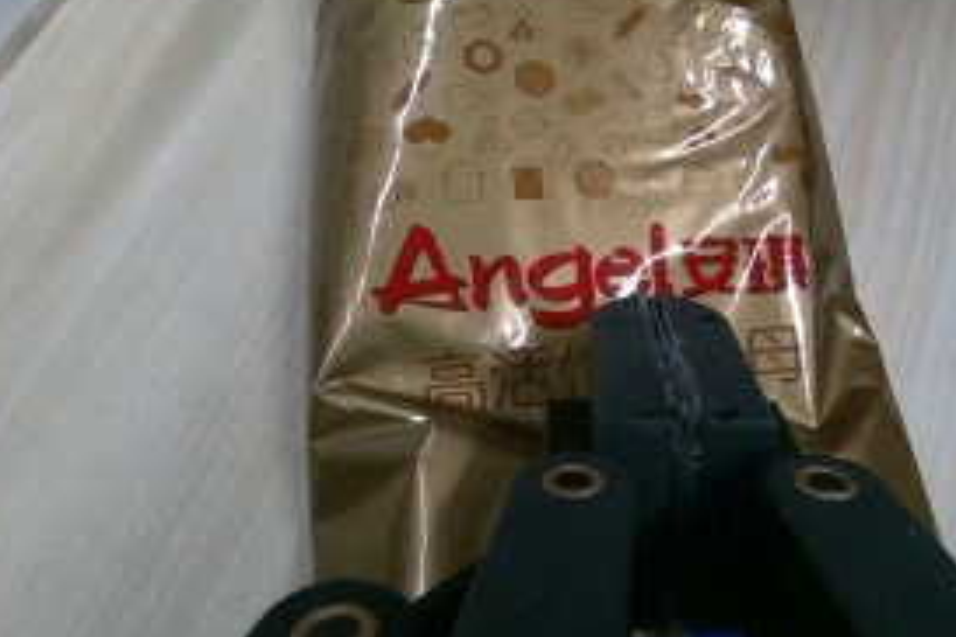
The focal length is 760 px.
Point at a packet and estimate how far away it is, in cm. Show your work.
Pixel: (572, 159)
Endpoints: (314, 243), (842, 237)
Span in pixels = √((842 - 314)² + (243 - 237)²) = 528 px
Actual span ≈ 7.4 cm
Distance = focal length × actual span / span in pixels = 760 × 7.4 / 528 = 10.7 cm
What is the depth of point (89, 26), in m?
0.136
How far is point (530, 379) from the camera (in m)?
0.092
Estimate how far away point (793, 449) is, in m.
0.082
